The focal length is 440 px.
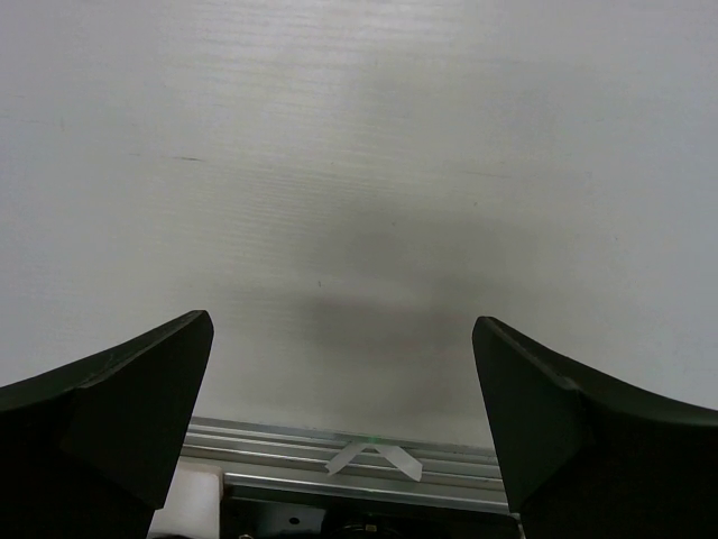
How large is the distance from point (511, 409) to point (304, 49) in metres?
0.17

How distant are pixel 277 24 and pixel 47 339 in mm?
214

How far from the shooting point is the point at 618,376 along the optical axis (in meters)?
0.25

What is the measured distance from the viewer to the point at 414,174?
210 mm

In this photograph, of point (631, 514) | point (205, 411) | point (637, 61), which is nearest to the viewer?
point (631, 514)

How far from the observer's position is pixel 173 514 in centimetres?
28.8

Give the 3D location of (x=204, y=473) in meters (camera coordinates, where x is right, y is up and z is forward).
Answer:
(-0.099, -0.126, 0.278)

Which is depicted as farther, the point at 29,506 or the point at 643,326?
the point at 643,326

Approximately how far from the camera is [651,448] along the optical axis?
6.0cm

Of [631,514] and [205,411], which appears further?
[205,411]

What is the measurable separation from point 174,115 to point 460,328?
179 mm

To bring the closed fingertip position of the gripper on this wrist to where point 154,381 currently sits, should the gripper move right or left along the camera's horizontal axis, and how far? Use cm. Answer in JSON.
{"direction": "left", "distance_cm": 4.5}

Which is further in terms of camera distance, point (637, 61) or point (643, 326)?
point (643, 326)

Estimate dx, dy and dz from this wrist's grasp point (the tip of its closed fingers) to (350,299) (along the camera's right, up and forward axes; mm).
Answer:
(2, 4, 86)

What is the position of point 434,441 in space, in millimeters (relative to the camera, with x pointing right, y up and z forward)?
(47, -102, 271)

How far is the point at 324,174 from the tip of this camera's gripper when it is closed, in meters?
0.09

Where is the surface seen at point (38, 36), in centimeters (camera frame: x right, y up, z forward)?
(-14.1, 10.6, 19.2)

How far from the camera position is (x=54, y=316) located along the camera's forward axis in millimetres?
244

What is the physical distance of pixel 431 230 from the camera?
0.22 metres

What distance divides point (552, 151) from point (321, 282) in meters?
0.13

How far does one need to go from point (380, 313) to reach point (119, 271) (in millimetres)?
142

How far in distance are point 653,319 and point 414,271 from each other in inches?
5.23

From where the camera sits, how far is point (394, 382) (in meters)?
0.26

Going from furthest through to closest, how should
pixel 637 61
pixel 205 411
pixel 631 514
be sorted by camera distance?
pixel 205 411
pixel 637 61
pixel 631 514

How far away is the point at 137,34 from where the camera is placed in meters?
0.19

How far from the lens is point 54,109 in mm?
203

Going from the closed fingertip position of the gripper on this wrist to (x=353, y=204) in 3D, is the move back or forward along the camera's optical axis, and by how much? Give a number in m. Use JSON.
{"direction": "forward", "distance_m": 0.067}
